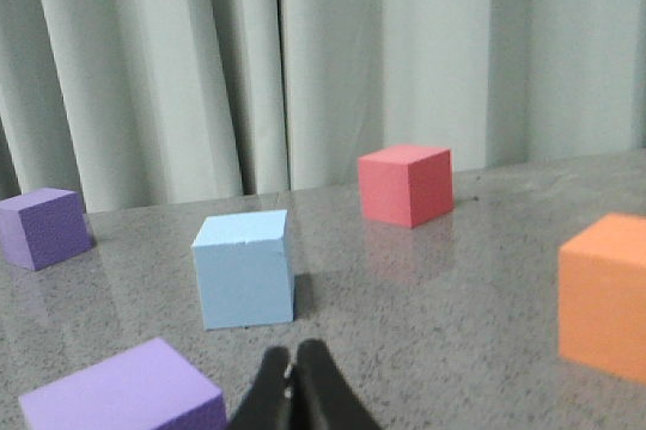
In the wrist camera image, the vertical offset of the purple cube at pixel (x=120, y=429) from the gripper's pointing line is sixty-eight millimetres down.
For the fingers to line up with the orange cube at pixel (x=617, y=283), the hand should shift one hundred fifty millimetres right.
In the left-right direction, the purple cube at pixel (x=120, y=429) is displaced from the claw by sixty-three millimetres left.
